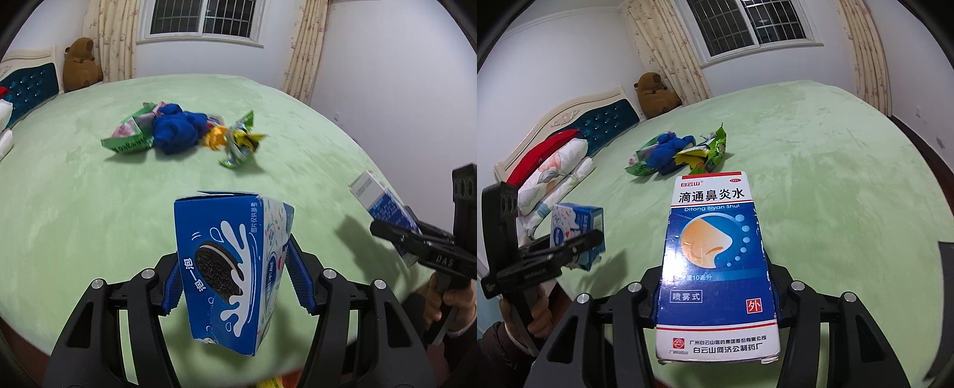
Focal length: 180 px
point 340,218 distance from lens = 23 cm.
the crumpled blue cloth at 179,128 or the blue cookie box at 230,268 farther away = The crumpled blue cloth.
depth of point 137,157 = 28 cm.
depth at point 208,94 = 68 cm.
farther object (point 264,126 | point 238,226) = Point 264,126.
